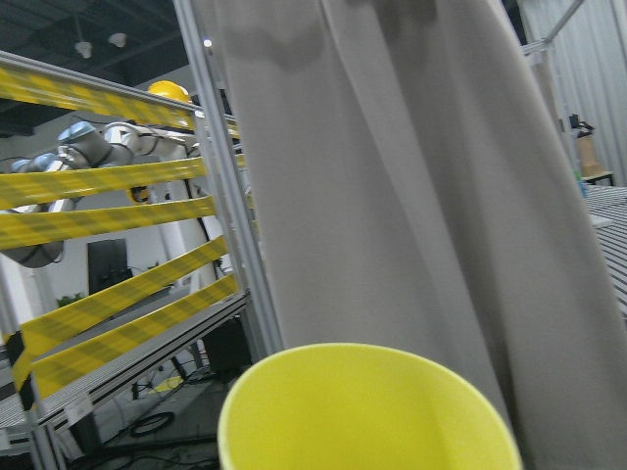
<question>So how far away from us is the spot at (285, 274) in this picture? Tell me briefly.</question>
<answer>I'd estimate 816 mm.</answer>
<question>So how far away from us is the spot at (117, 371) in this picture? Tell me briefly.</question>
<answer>I'd estimate 1327 mm.</answer>
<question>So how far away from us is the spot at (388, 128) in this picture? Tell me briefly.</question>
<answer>I'd estimate 689 mm.</answer>
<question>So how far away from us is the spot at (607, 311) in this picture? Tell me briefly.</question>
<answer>I'd estimate 646 mm.</answer>
